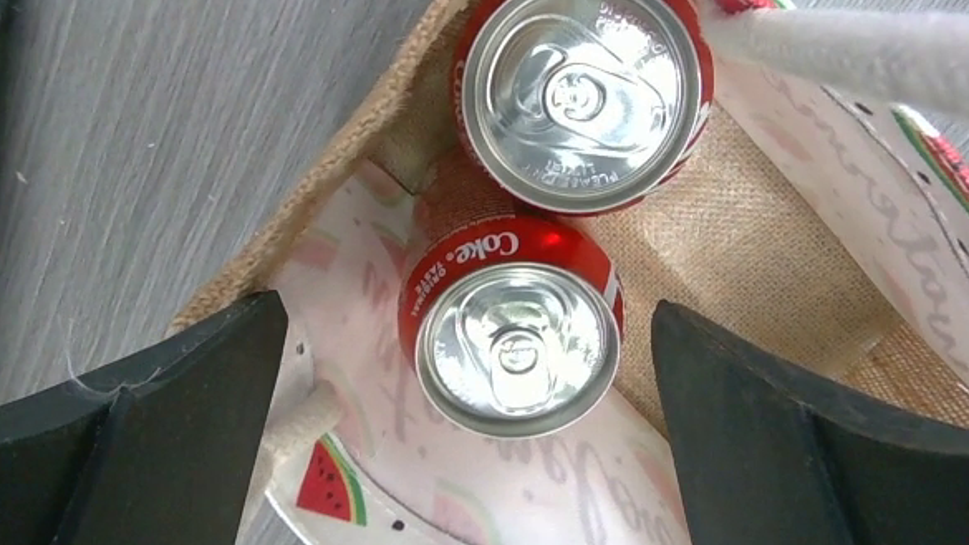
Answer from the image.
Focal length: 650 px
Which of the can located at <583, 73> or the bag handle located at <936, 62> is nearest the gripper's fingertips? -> It's the can.
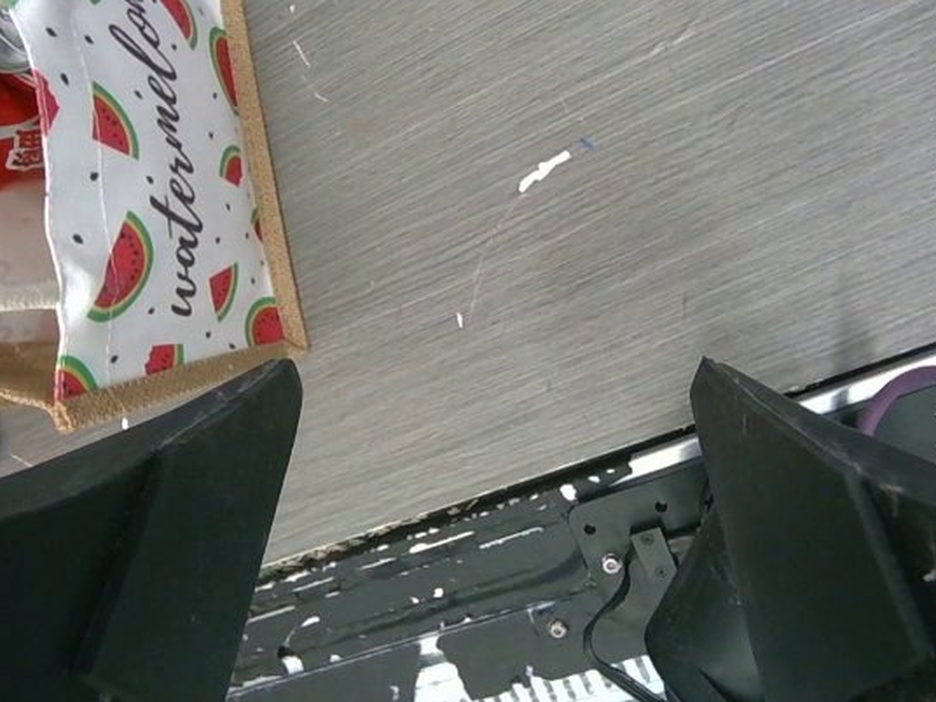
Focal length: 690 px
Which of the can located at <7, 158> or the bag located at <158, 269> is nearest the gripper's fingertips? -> It's the bag.
